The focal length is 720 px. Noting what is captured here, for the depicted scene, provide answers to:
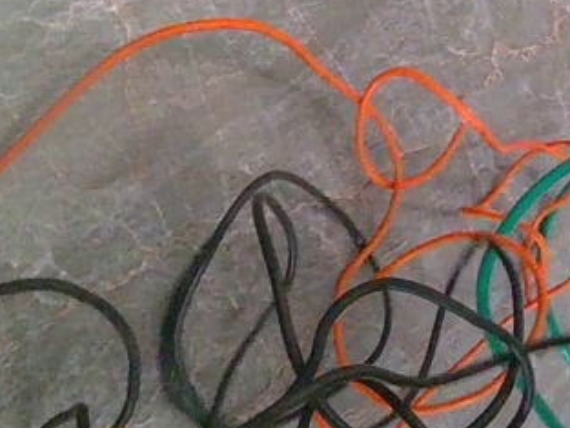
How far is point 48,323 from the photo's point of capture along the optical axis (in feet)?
0.450

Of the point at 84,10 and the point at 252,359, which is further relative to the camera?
the point at 252,359

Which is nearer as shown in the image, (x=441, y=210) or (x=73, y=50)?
(x=73, y=50)

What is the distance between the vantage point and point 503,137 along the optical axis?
0.201 metres

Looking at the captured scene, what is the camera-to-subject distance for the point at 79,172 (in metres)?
0.138

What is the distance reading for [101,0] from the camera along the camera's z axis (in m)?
0.137

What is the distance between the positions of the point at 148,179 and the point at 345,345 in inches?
2.51

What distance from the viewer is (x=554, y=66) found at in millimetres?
212

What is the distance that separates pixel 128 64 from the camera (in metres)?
0.141

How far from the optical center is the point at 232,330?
158 millimetres

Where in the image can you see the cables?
(427, 343)

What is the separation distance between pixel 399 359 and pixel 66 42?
0.109m

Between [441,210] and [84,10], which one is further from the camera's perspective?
[441,210]

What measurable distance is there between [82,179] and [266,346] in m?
0.055

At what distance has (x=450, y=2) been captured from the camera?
186mm

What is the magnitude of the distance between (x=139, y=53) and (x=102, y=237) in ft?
0.118

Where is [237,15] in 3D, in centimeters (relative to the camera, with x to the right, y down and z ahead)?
(-1.0, -4.2, 15.3)

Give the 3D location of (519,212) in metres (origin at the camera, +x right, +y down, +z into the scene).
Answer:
(0.065, 0.000, 0.193)
